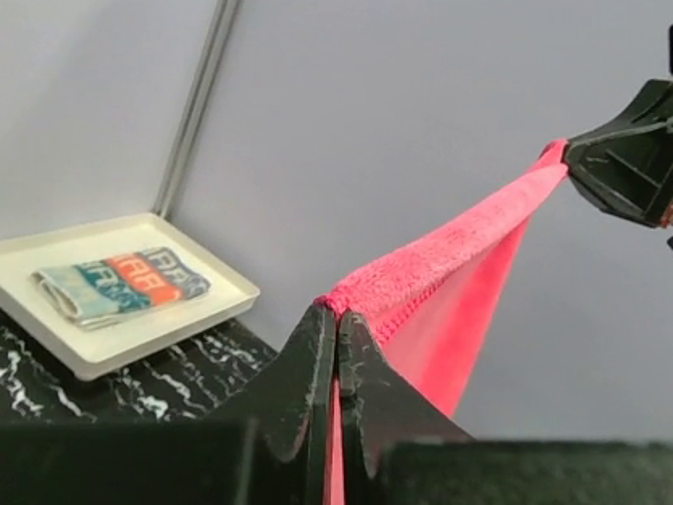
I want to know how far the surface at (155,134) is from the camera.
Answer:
about 1.101 meters
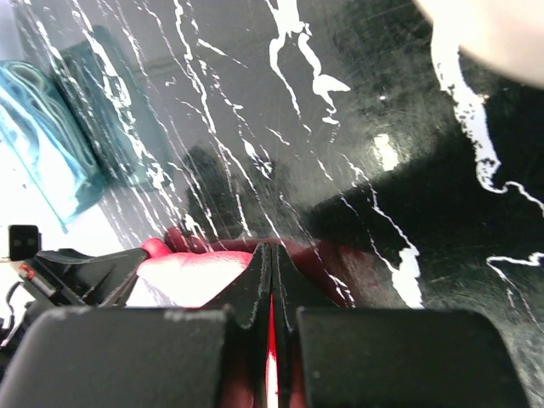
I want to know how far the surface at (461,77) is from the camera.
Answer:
about 0.072 meters
